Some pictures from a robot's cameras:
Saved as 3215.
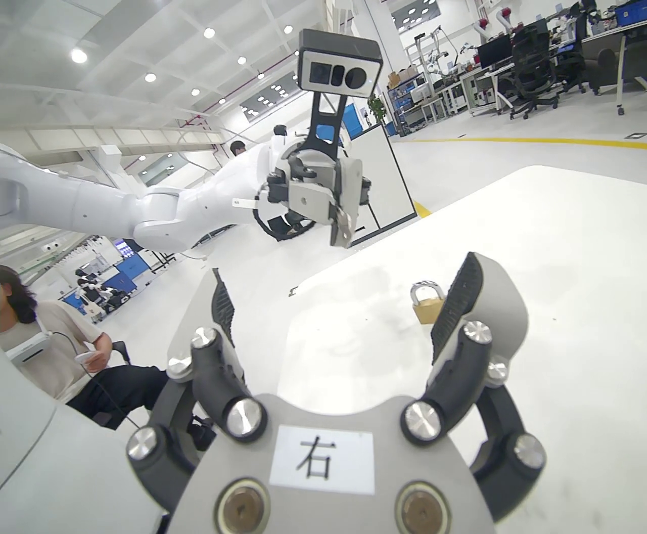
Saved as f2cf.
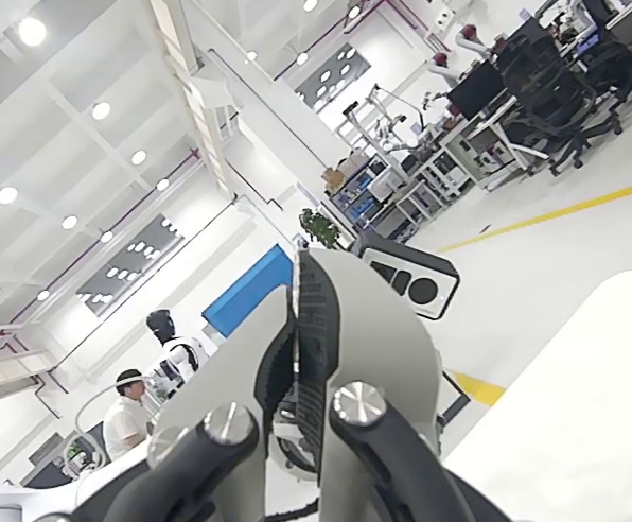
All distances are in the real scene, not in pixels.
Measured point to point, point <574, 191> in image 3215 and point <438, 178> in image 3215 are 2.9 m apart.
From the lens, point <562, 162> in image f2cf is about 4.8 m away.
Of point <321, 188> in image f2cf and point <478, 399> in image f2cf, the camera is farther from point <321, 188> in image f2cf.
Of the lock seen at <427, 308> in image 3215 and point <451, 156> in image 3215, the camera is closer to the lock seen at <427, 308> in image 3215.
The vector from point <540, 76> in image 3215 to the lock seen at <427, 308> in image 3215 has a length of 4.8 m.
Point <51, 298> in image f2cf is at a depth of 6.6 m.
